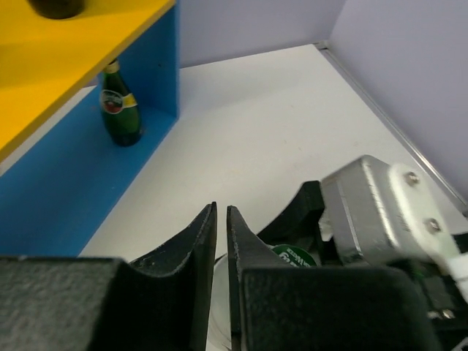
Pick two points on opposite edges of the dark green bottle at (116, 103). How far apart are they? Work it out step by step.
Actual span ≈ 5.9 cm
Endpoints: (101, 108), (135, 99)
Apparent span = sqrt((135 - 101)^2 + (108 - 99)^2) = 35 px
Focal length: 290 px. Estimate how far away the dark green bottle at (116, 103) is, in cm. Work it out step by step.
Depth = focal length * actual span / apparent span = 290 * 5.9 / 35 = 48.9 cm
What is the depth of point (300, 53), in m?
0.846
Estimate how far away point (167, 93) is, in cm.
58.6
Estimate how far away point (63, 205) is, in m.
0.502
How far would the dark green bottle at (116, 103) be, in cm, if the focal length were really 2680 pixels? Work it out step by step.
Depth = focal length * actual span / apparent span = 2680 * 5.9 / 35 = 451.8 cm
